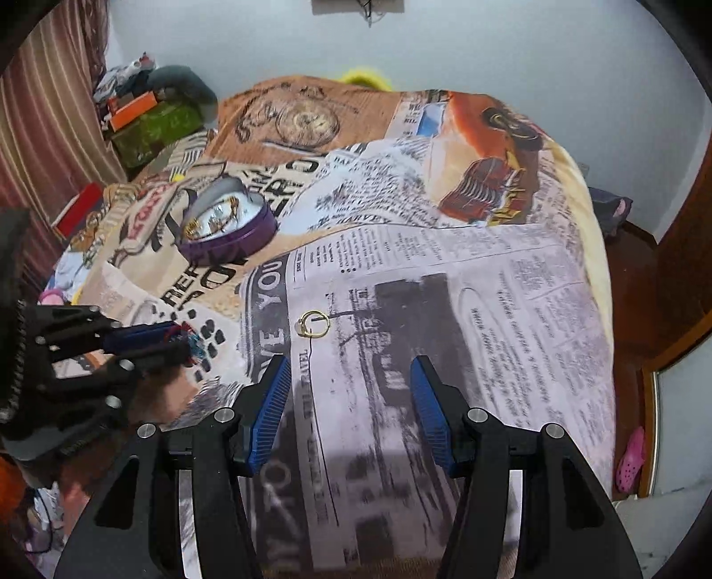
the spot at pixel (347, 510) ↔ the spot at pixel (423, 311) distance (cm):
12.9
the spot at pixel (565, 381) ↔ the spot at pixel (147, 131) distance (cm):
173.6
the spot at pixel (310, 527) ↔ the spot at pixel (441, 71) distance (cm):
141.7
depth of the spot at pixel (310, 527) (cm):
8.9
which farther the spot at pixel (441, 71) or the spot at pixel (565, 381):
spot at pixel (441, 71)
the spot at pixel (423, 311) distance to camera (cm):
17.7
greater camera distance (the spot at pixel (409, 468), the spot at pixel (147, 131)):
spot at pixel (147, 131)
